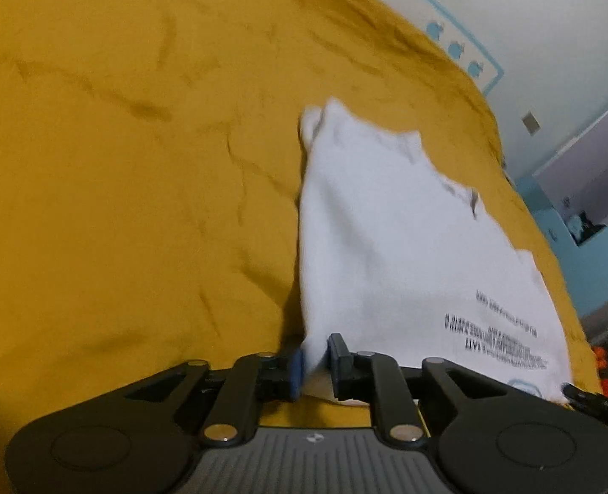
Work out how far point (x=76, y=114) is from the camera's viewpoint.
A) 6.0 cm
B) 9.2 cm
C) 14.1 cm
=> C)
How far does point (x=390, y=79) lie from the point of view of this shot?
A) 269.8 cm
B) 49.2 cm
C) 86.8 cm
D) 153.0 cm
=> C)
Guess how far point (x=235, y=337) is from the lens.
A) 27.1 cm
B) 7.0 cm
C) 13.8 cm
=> C)
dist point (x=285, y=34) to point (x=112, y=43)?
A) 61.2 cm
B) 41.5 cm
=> B)
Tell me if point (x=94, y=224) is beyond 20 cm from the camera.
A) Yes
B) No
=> B)
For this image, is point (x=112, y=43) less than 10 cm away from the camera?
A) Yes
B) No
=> B)
